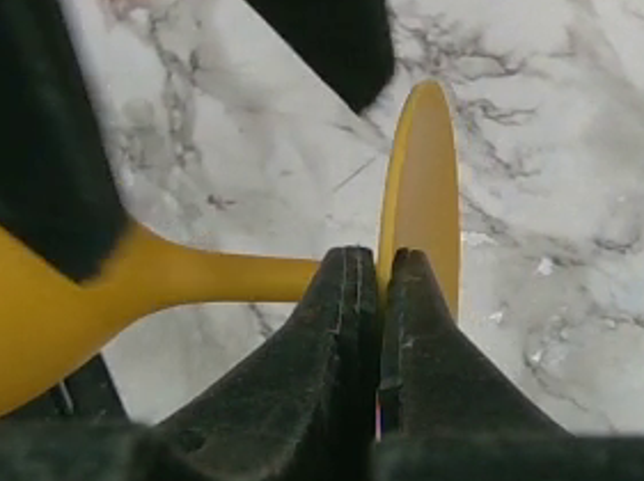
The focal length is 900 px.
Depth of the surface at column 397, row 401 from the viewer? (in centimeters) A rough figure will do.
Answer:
8 centimeters
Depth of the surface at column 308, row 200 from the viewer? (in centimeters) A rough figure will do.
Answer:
41 centimeters
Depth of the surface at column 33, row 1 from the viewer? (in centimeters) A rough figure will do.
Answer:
10 centimeters
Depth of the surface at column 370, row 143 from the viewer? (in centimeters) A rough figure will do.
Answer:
41 centimeters
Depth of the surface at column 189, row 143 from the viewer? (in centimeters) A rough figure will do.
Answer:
44 centimeters
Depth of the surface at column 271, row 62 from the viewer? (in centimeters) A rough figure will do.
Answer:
45 centimeters
